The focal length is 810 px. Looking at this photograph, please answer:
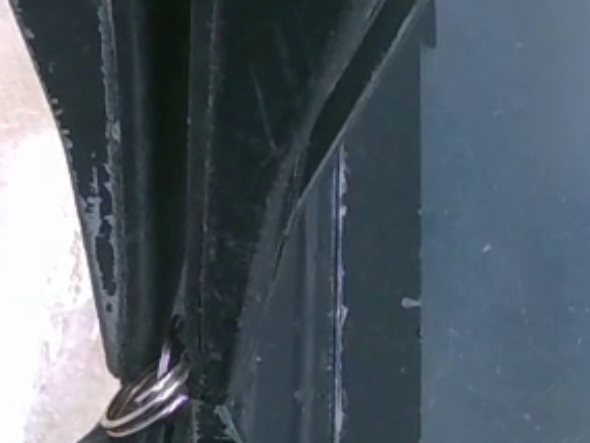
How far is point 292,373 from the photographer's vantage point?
0.364m

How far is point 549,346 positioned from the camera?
0.456 metres

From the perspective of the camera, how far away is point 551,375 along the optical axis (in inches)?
17.81

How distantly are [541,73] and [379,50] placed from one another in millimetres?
417

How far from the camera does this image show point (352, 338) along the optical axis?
384 millimetres

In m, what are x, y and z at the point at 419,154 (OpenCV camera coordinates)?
(0.064, -0.035, 0.434)

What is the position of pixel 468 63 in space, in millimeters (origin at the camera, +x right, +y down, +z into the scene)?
(97, -90, 471)

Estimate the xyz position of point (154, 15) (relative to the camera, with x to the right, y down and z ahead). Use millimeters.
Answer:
(-14, -20, 80)

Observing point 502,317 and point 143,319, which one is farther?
point 502,317

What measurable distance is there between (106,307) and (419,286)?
326 millimetres

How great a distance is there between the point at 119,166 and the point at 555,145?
0.448 m

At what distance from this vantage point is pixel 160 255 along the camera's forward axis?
9.6cm

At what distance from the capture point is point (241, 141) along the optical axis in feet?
0.260

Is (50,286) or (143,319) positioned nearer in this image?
(143,319)

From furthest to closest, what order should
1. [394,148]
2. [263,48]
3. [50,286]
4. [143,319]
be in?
[394,148] > [50,286] > [143,319] > [263,48]

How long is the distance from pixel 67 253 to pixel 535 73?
0.311 meters

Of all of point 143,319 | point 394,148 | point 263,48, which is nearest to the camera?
point 263,48

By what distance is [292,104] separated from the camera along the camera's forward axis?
0.251 ft

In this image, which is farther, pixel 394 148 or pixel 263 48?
pixel 394 148

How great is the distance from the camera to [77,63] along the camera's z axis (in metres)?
0.078

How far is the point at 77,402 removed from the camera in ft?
1.032

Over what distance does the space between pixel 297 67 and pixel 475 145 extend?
0.398 m

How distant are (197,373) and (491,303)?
0.354m
